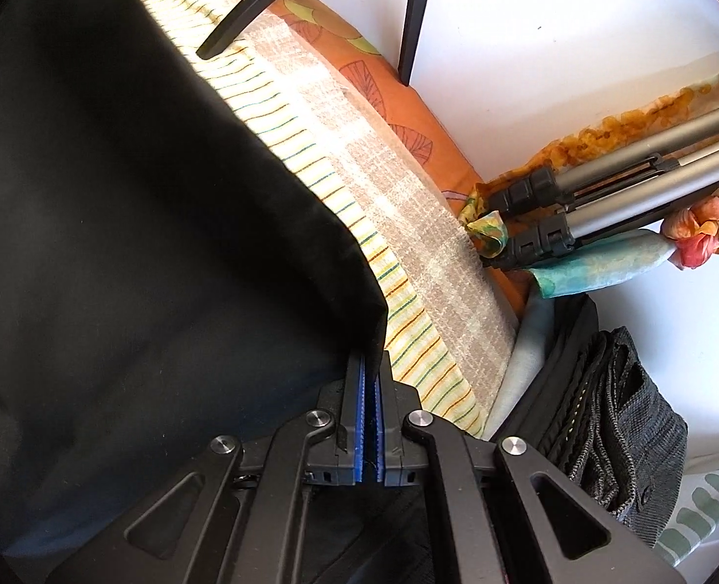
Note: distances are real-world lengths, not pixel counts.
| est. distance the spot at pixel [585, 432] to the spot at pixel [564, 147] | 7.0 inches |
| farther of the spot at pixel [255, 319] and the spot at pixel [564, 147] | The spot at pixel [564, 147] |
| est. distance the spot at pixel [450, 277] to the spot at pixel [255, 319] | 4.3 inches |
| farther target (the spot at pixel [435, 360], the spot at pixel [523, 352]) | The spot at pixel [523, 352] |
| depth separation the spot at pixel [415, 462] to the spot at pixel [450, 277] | 3.9 inches |
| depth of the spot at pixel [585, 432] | 4.9 inches |
